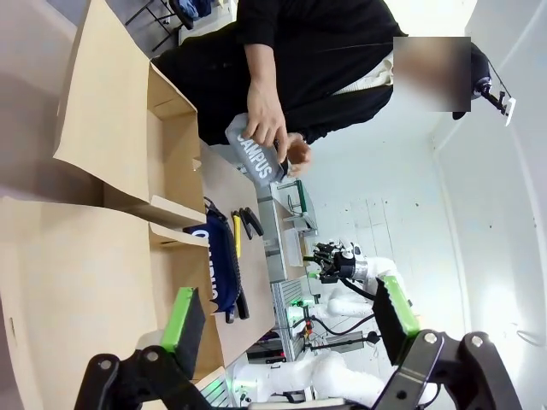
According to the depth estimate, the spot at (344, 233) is 336.5 cm from the camera.
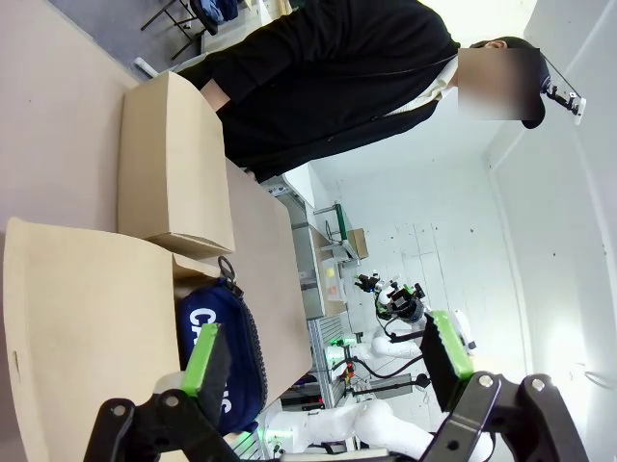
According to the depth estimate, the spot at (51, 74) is 30.4 cm from the camera.
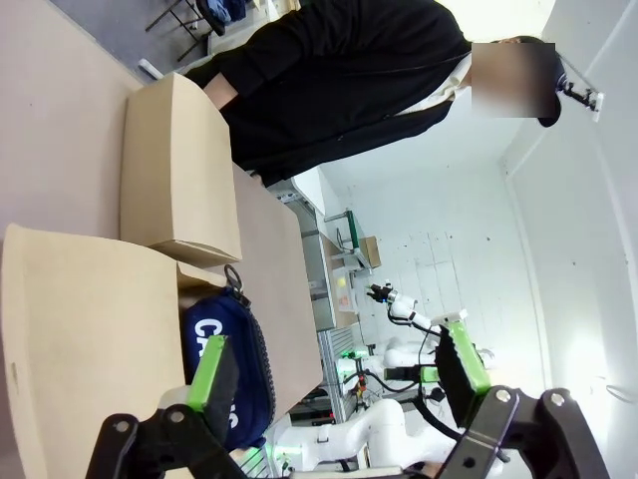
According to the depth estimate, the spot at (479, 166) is 348.9 cm from the camera.
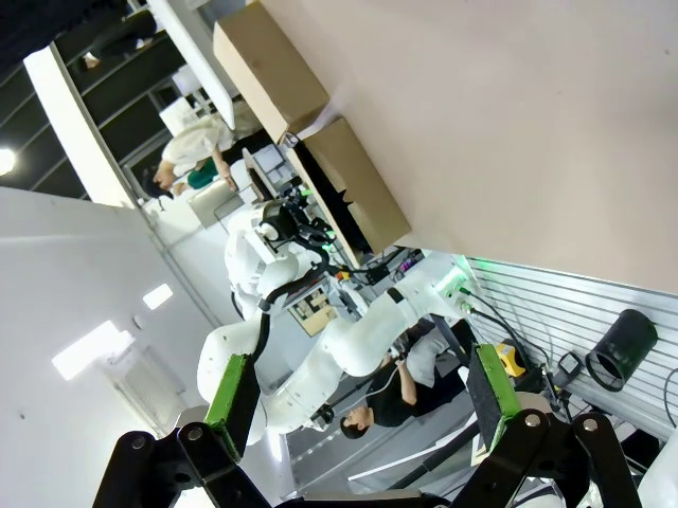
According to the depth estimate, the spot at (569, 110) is 23.5 cm from the camera.
